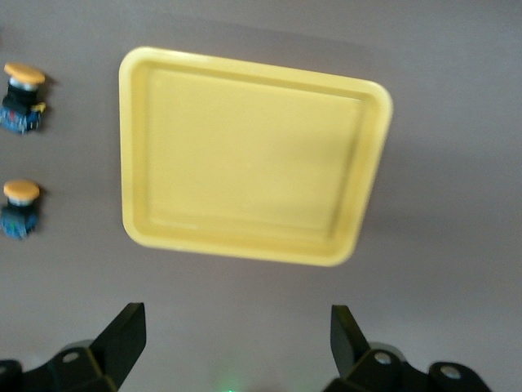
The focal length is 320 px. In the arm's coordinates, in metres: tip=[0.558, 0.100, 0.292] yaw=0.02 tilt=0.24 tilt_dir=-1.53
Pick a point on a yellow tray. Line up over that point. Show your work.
Yellow tray: at (250, 158)
Going straight down, the gripper lands at: (251, 165)
Gap right in the picture ~ -0.001 m
Gap up in the picture ~ 0.010 m
Picture right, in the arm's axes = (cos(yaw), sin(yaw)) = (cos(0.02), sin(0.02)) = (1.000, 0.020)
Picture up, in the arm's axes = (-sin(yaw), cos(yaw)) = (-0.020, 1.000)
Move = gap right * picture right + gap up * picture up = -0.001 * (1.000, 0.020) + 0.010 * (-0.020, 1.000) = (-0.001, 0.010) m
Target = tip + move = (0.558, 0.100) + (-0.001, 0.010) = (0.557, 0.110) m
Distance to move = sqrt((-0.001)**2 + 0.010**2) = 0.010 m
Lined up to begin with (within 0.02 m)? 0.010 < 0.02, so yes
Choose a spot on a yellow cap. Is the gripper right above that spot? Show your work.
Yellow cap: at (19, 189)
Going straight down, the gripper lands at: (251, 165)
Gap right in the picture ~ -0.319 m
Gap up in the picture ~ -0.023 m
Picture right, in the arm's axes = (cos(yaw), sin(yaw)) = (cos(0.02), sin(0.02)) = (1.000, 0.020)
Picture up, in the arm's axes = (-sin(yaw), cos(yaw)) = (-0.020, 1.000)
Move = gap right * picture right + gap up * picture up = -0.319 * (1.000, 0.020) + (-0.023) * (-0.020, 1.000) = (-0.319, -0.029) m
Target = tip + move = (0.558, 0.100) + (-0.319, -0.029) = (0.239, 0.071) m
Distance to move = sqrt((-0.319)**2 + (-0.029)**2) = 0.320 m
Lined up (within 0.02 m)? 0.320 >= 0.02, so no
